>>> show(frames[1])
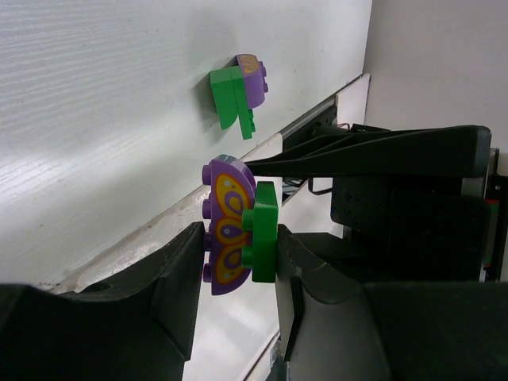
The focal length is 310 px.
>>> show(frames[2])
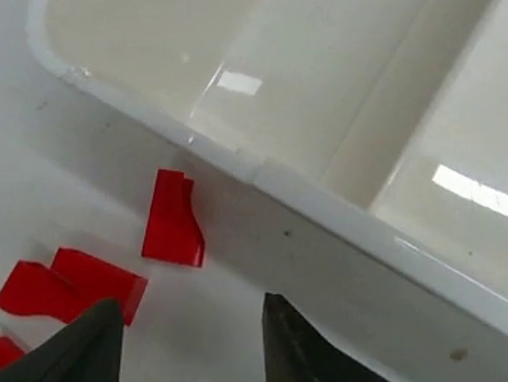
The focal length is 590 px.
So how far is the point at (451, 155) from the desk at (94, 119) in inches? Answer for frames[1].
Around 8.5 in
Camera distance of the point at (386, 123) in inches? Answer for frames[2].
Around 8.2 in
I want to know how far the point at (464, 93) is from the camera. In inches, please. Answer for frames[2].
Around 8.1 in
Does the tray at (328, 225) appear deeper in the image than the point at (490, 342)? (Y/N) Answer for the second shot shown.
N
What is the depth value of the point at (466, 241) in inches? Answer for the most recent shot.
Around 7.8 in
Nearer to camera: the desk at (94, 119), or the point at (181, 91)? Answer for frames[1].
The desk at (94, 119)
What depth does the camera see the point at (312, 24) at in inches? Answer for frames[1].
Around 16.9 in
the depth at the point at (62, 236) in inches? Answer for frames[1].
Around 8.7 in
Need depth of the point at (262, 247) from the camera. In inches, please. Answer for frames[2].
Around 8.3 in
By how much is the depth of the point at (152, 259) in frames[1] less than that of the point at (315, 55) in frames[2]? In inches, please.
4.7 in
